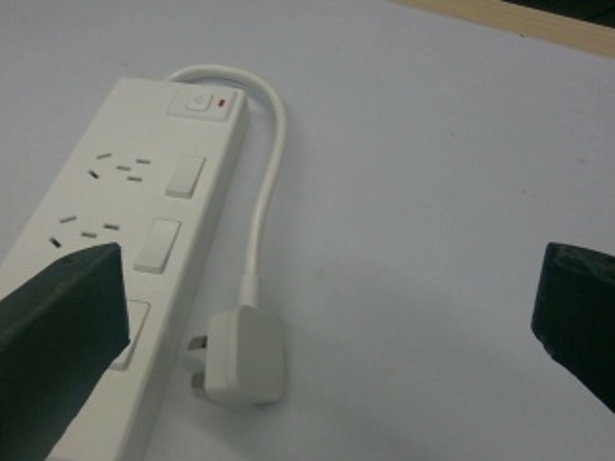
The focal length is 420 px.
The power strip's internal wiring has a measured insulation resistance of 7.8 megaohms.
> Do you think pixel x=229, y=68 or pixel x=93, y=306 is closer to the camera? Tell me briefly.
I'd say pixel x=93, y=306.
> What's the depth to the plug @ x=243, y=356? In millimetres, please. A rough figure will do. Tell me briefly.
The depth is 159 mm.
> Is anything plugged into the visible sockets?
No, the visible sockets are empty.
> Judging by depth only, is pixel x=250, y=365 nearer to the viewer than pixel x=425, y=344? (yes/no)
yes
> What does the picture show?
A white power strip with its short cord and plug lies on a pale surface, with two dark gripper fingers at the left and right edges.
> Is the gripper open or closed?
It is open.
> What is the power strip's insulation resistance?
7.8 megaohms
